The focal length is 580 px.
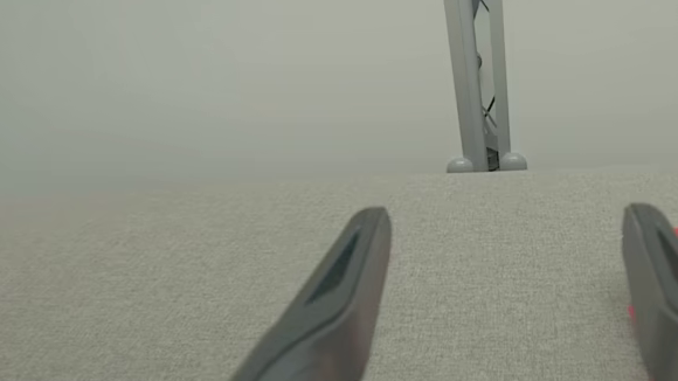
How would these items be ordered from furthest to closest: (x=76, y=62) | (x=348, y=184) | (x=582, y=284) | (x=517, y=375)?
(x=76, y=62), (x=348, y=184), (x=582, y=284), (x=517, y=375)

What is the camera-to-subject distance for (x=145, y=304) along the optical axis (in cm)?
42.0

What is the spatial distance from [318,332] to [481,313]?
0.898 feet

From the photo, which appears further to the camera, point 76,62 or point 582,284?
point 76,62

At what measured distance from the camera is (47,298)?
45.4 centimetres

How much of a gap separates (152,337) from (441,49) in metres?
0.504

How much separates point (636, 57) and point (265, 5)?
478mm

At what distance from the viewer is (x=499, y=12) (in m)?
0.699

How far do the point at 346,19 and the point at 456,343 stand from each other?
53.2 cm

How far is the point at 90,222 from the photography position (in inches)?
22.21

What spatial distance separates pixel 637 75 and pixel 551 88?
11.5 cm

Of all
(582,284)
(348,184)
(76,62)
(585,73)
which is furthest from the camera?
(76,62)

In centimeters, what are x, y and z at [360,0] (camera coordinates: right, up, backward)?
(2.6, 23.9, -73.8)

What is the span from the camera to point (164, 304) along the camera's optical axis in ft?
1.362

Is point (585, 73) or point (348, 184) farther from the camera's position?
point (585, 73)

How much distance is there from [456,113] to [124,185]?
1.669ft

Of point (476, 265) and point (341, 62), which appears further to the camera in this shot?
point (341, 62)

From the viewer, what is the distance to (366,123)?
821mm

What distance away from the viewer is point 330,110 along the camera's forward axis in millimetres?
825

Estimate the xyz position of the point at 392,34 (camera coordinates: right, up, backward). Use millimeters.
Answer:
(66, 201, -749)

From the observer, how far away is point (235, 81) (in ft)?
2.748

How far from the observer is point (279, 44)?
31.35 inches

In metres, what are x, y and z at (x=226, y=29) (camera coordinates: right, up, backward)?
(-0.140, 0.208, -0.803)
